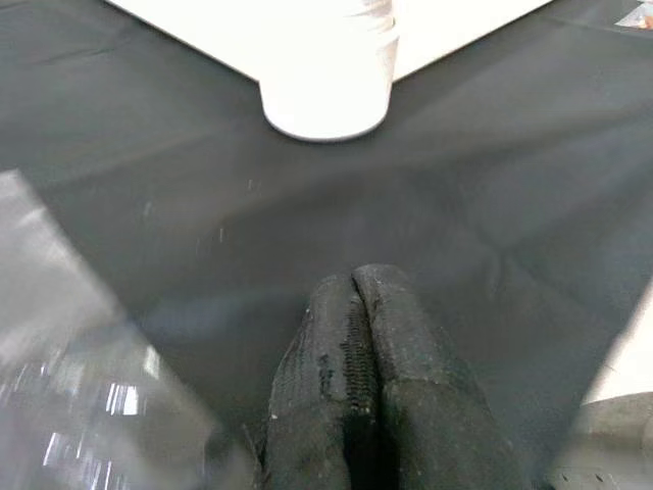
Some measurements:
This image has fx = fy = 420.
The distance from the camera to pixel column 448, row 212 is 15.0 centimeters.
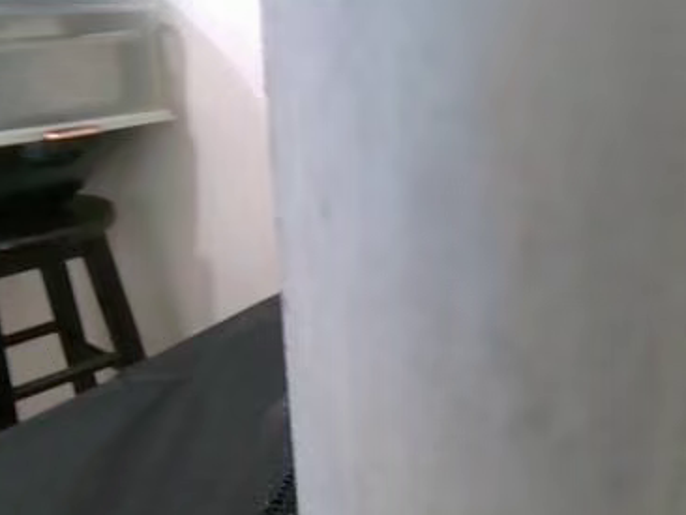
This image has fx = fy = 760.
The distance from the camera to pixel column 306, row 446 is 6.2 centimeters.
